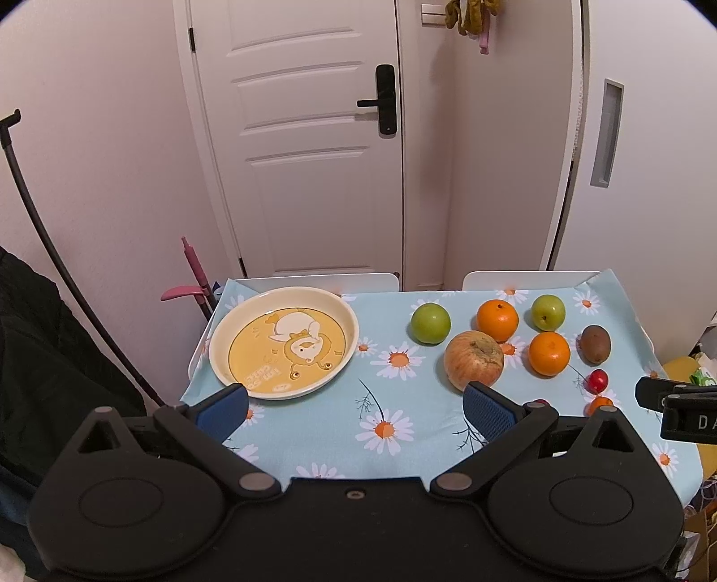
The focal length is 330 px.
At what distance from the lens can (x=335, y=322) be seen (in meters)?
0.475

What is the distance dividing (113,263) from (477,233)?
107.7cm

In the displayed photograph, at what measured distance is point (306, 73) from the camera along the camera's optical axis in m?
0.978

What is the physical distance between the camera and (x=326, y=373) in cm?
40.9

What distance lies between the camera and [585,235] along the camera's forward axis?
0.516 m

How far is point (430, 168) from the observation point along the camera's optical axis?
3.972ft

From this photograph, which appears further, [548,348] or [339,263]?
[339,263]

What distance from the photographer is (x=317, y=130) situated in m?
1.130

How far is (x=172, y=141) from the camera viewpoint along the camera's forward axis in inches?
37.81

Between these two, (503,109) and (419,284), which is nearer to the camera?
(503,109)

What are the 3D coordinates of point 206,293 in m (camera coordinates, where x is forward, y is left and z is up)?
(0.662, 0.318, 0.034)

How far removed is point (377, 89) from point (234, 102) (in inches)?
21.33

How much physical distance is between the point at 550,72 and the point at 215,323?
2.231 ft

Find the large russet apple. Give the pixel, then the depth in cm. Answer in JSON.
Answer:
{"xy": [474, 359], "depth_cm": 34.1}

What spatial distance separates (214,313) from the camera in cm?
45.3

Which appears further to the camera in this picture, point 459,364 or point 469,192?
point 469,192

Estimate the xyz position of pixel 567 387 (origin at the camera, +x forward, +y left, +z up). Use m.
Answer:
(0.364, -0.275, -0.101)

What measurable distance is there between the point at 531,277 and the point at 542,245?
0.348 feet
